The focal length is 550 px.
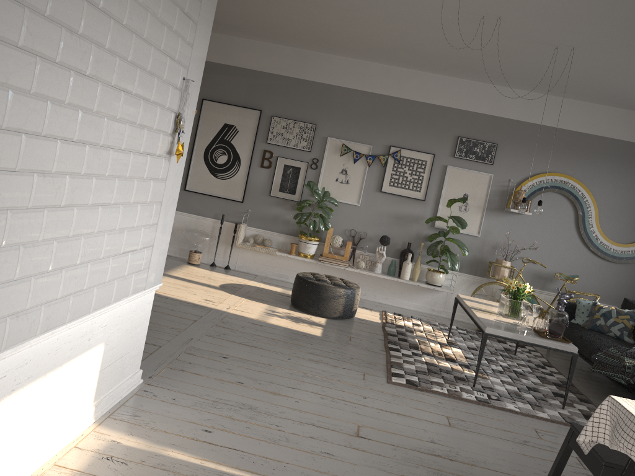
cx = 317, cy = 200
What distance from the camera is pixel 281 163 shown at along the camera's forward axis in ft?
23.4

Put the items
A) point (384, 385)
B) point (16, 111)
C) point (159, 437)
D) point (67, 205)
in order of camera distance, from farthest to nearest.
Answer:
point (384, 385)
point (159, 437)
point (67, 205)
point (16, 111)

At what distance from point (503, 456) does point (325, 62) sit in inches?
204

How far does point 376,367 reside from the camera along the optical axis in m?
4.37

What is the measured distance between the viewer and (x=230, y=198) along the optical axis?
7.21 metres

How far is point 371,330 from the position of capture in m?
5.54

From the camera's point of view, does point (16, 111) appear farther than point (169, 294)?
No

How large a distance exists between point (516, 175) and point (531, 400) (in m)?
3.30

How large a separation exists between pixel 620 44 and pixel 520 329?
8.29 feet

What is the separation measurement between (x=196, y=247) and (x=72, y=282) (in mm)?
4796

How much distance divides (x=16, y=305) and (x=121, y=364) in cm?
120

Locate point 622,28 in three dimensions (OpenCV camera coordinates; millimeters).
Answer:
(2360, -1335, 4248)

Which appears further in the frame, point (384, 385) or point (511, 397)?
point (511, 397)

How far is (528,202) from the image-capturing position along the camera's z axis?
664 cm

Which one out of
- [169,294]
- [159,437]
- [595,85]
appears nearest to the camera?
[159,437]

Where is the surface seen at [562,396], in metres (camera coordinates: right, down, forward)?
(2.04, 1.64, 4.57)

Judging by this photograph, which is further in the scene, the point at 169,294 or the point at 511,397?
the point at 169,294

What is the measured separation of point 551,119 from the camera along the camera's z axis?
269 inches

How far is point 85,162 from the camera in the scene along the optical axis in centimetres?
207

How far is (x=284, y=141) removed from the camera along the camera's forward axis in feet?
23.4

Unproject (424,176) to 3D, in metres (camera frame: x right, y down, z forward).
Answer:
(1.36, -0.30, 6.97)

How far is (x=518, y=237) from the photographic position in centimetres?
689

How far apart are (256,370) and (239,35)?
469 cm
